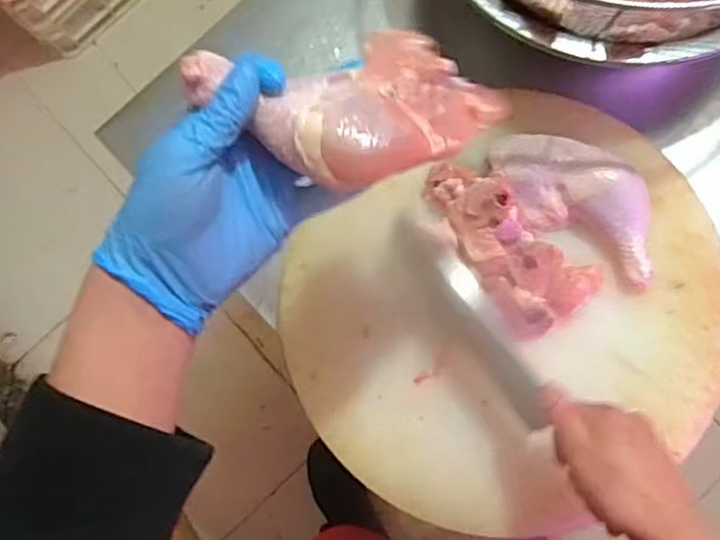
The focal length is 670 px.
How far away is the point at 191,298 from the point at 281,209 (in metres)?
0.07

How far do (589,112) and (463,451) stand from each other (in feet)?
1.13

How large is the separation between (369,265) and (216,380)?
0.86 meters

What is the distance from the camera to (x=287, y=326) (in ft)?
2.05

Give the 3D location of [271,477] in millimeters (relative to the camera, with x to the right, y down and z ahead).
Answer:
(-186, 436, 1435)

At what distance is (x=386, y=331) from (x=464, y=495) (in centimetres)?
15.9

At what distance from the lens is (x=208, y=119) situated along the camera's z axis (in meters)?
0.34

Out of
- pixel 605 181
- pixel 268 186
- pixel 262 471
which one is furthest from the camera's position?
pixel 262 471

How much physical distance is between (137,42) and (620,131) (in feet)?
4.49

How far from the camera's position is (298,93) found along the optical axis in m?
0.36

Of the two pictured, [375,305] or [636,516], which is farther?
[375,305]

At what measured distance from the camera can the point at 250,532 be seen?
4.620ft

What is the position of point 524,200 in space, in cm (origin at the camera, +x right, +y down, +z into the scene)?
(15.2, -6.5, 62.0)

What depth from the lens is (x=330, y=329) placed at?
63.1cm

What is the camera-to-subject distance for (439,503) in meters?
0.59

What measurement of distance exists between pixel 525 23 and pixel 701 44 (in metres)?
0.15

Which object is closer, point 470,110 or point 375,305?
point 470,110

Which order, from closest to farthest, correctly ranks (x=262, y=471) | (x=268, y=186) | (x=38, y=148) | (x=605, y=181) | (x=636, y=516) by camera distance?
(x=268, y=186) → (x=636, y=516) → (x=605, y=181) → (x=262, y=471) → (x=38, y=148)

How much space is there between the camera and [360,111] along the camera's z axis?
1.177 ft

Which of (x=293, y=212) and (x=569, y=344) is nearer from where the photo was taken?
(x=293, y=212)

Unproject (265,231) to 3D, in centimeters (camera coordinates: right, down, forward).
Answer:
(-5.4, -2.2, 38.3)

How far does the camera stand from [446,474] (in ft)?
1.97

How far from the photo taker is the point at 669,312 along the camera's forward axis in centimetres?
60.3
